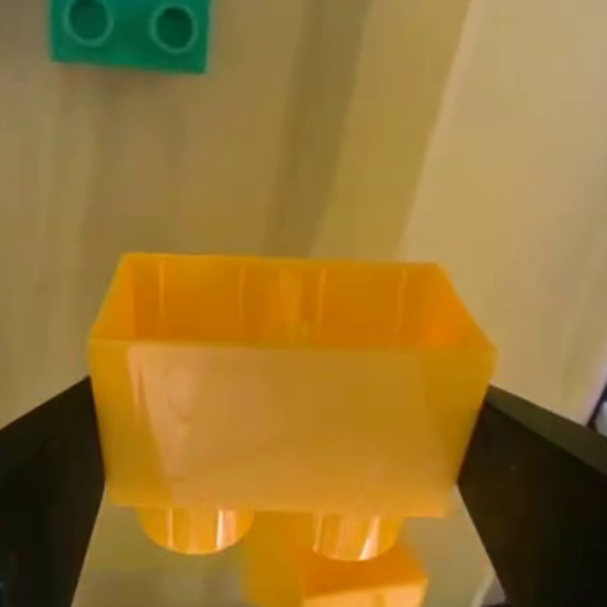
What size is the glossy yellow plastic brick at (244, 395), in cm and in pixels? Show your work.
Physical size ≈ 6.1 cm
Endpoints: (95, 391), (478, 403)
Size in the image = √((478 − 95)² + (403 − 391)²) = 383 px
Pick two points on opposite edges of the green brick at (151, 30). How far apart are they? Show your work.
Physical size ≈ 2.9 cm
Endpoints: (51, 30), (208, 30)
Size in the image = 208 − 51 = 157 px
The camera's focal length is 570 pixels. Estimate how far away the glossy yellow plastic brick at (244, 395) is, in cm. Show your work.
Distance = focal length × physical size ÷ size in the image = 570 × 6.1 ÷ 383 = 9.1 cm
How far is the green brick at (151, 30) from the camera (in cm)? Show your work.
Distance = focal length × physical size ÷ size in the image = 570 × 2.9 ÷ 157 = 10.5 cm
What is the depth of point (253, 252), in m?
0.16
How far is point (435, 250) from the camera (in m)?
0.17
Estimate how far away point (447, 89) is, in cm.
14.9
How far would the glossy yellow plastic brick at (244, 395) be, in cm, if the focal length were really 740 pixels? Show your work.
Distance = focal length × physical size ÷ size in the image = 740 × 6.1 ÷ 383 = 11.8 cm
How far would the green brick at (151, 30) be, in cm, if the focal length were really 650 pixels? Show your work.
Distance = focal length × physical size ÷ size in the image = 650 × 2.9 ÷ 157 = 12.0 cm
